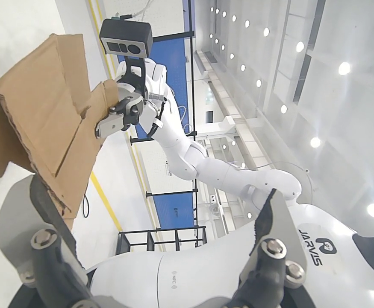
Give me the depth of pixel (361, 63). I need it in meters. No need to be exact. Answer in JSON. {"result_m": 3.8}
Give me the depth of pixel (344, 249). I need it in meters. No need to be exact. Answer in JSON. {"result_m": 0.4}
Give me the depth of pixel (240, 96). I need it in meters. No need to be exact. Answer in JSON. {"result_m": 7.1}
Give me the depth of pixel (343, 204). I need it in meters. No need to be exact. Answer in JSON. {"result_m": 4.3}
